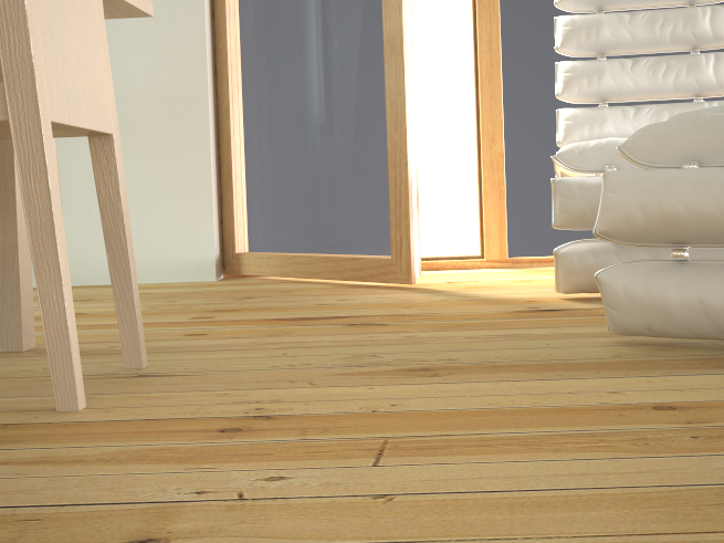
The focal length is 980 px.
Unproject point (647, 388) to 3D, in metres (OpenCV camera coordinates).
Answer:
(0.38, 0.16, 1.31)

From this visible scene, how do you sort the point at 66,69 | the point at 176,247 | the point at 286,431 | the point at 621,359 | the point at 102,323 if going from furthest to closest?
1. the point at 176,247
2. the point at 102,323
3. the point at 621,359
4. the point at 66,69
5. the point at 286,431

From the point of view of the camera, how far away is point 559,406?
1.23 m

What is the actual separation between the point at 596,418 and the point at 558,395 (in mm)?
140

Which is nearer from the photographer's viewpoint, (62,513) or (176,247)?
(62,513)

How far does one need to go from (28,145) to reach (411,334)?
86 centimetres

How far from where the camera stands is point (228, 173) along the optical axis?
3428 millimetres

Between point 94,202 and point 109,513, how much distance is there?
263 cm

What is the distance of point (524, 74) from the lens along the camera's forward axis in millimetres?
3416

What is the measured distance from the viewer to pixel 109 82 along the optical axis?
5.32ft

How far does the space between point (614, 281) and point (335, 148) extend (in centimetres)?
151

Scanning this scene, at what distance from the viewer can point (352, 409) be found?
4.14 feet

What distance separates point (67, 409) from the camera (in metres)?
1.33

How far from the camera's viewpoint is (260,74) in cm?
327

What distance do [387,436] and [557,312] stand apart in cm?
112

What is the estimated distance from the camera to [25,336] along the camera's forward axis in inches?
74.7

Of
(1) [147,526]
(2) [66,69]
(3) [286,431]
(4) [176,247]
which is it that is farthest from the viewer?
(4) [176,247]

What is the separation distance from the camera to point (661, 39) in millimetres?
2930

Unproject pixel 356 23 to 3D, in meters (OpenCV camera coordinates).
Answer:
(-0.02, -0.74, 2.90)

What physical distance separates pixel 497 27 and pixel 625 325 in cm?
197

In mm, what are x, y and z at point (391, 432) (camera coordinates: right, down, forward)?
(34, 184, 1131)

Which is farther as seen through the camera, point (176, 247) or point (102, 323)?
point (176, 247)

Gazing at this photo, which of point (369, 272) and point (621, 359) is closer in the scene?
point (621, 359)
